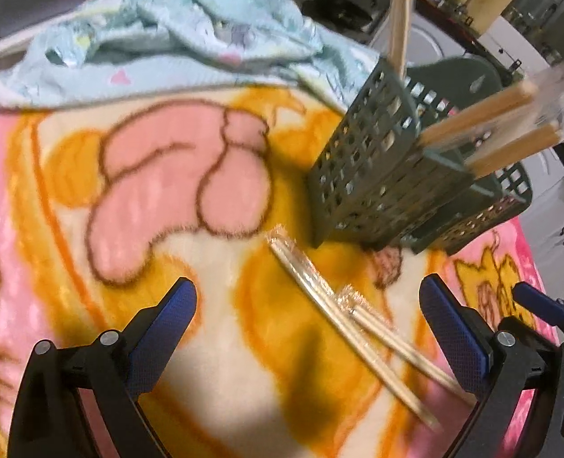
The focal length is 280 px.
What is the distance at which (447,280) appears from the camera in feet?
0.783

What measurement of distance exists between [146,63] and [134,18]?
72 mm

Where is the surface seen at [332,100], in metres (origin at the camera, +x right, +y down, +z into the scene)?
(0.058, -0.149, 0.291)

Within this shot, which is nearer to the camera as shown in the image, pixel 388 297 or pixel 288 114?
pixel 388 297

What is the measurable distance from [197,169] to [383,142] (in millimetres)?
132

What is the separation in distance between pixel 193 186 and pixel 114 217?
6.1cm

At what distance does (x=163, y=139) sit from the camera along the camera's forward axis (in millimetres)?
195

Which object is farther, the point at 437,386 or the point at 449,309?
the point at 437,386

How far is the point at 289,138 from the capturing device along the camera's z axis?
24.6 centimetres

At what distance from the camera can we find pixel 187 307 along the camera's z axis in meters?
0.107

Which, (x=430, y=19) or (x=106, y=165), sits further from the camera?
(x=430, y=19)

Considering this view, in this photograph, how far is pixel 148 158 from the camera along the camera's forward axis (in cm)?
18.3

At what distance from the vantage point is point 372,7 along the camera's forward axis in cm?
101.0

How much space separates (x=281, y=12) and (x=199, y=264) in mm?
330

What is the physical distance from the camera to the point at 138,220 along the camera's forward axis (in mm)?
161

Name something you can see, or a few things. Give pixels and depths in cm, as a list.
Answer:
- crumpled light blue cloth (179, 39): 22.4 cm
- dark green perforated utensil caddy (376, 173): 14.2 cm

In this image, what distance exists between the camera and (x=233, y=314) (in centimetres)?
15.8

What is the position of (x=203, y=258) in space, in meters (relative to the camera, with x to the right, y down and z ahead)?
(-0.049, 0.019, 0.167)
